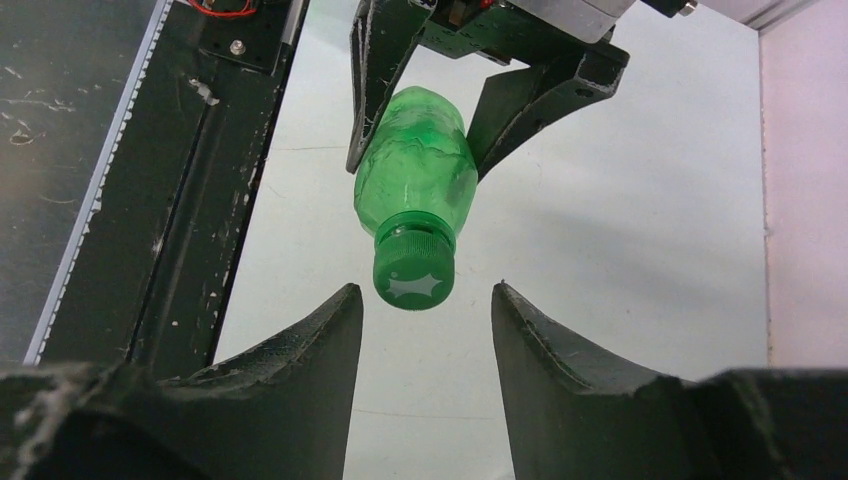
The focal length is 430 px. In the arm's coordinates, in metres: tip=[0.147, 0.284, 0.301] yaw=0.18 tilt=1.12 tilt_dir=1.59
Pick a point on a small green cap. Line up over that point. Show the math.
Small green cap: at (413, 259)
Where the gripper would land: (419, 294)
Offset right in the image ~ -0.005 m
Offset up in the image ~ 0.011 m
Image right, in the arm's axes = (cos(yaw), sin(yaw)) = (cos(0.18), sin(0.18)) = (0.984, 0.179)
Image up, in the arm's axes = (-sin(yaw), cos(yaw)) = (-0.179, 0.984)
Move = offset right * image right + offset up * image up = -0.005 * (0.984, 0.179) + 0.011 * (-0.179, 0.984) = (-0.007, 0.010) m
Goal = tip + move = (0.147, 0.284) + (-0.007, 0.010) = (0.140, 0.294) m
Length of the move = sqrt((-0.007)**2 + 0.010**2) = 0.012 m
Lined up already (within 0.02 m)? 0.012 < 0.02, so yes
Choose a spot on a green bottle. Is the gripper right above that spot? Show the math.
Green bottle: at (416, 177)
Where the gripper would land: (419, 294)
Offset right in the image ~ 0.003 m
Offset up in the image ~ 0.049 m
Image right, in the arm's axes = (cos(yaw), sin(yaw)) = (cos(0.18), sin(0.18)) = (0.984, 0.179)
Image up, in the arm's axes = (-sin(yaw), cos(yaw)) = (-0.179, 0.984)
Move = offset right * image right + offset up * image up = 0.003 * (0.984, 0.179) + 0.049 * (-0.179, 0.984) = (-0.006, 0.049) m
Goal = tip + move = (0.147, 0.284) + (-0.006, 0.049) = (0.141, 0.333) m
Length of the move = sqrt((-0.006)**2 + 0.049**2) = 0.049 m
Lined up (within 0.02 m)? 0.049 >= 0.02, so no
